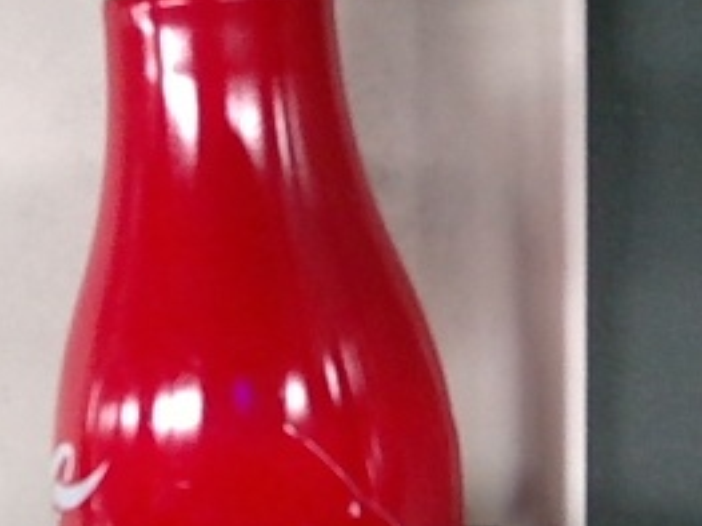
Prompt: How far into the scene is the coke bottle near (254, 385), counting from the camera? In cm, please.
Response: 10.7

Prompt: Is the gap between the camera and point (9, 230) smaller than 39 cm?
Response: yes

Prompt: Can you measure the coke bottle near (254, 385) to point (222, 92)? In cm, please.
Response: 3.1

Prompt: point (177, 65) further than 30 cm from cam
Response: no

